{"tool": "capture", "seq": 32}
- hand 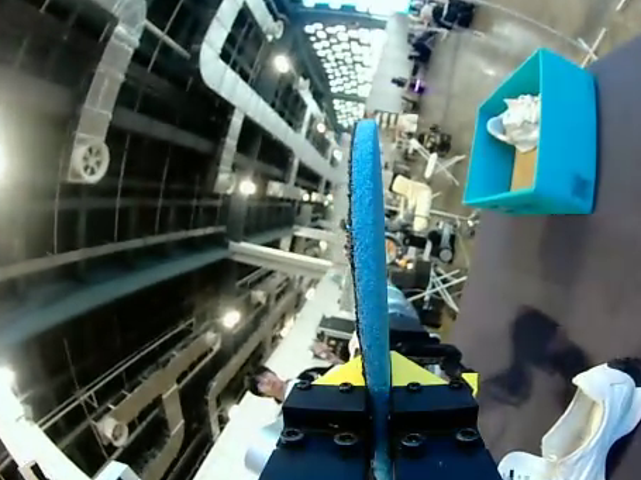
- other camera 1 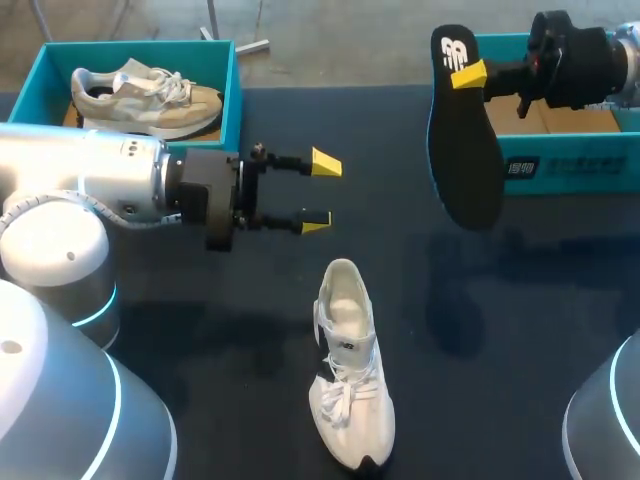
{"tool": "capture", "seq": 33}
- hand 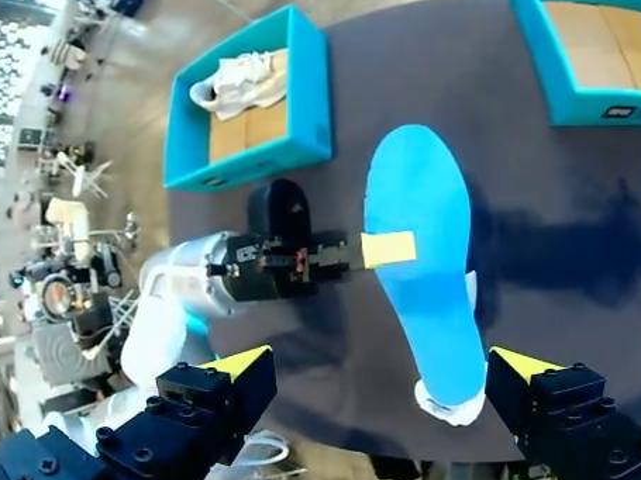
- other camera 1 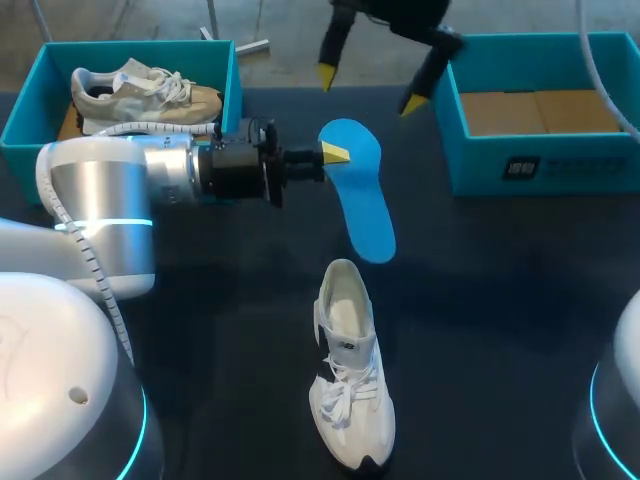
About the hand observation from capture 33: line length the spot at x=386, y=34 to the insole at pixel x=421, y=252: 51cm.
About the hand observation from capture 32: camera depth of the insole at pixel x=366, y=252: 8cm.
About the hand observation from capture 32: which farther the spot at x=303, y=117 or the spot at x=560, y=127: The spot at x=303, y=117.
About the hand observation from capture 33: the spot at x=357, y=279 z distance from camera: 54cm.
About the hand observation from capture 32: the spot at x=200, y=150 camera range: 524cm.
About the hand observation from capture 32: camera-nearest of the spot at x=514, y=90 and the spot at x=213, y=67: The spot at x=514, y=90.
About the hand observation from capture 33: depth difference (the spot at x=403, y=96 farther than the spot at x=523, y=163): 10cm.
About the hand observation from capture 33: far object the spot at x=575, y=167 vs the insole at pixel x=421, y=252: The spot at x=575, y=167.
